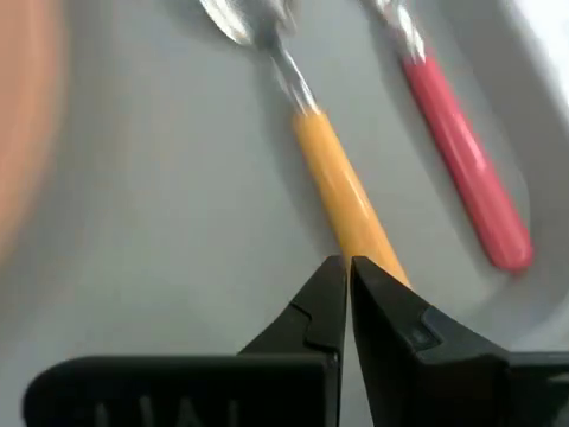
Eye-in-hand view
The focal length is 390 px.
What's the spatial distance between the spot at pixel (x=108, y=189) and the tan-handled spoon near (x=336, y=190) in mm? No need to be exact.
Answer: 89 millimetres.
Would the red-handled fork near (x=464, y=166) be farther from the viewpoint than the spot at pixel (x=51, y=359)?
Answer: Yes.
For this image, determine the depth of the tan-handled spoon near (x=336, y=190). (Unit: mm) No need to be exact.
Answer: 162 millimetres.
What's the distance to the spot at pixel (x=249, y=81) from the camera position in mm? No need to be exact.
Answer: 168 millimetres.
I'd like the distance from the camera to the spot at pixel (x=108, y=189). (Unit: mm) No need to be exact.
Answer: 152 millimetres.
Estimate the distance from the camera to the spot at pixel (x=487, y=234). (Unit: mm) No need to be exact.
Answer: 171 millimetres.
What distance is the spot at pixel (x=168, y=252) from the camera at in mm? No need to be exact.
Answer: 155 millimetres.
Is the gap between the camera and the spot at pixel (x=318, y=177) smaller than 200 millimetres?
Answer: Yes.
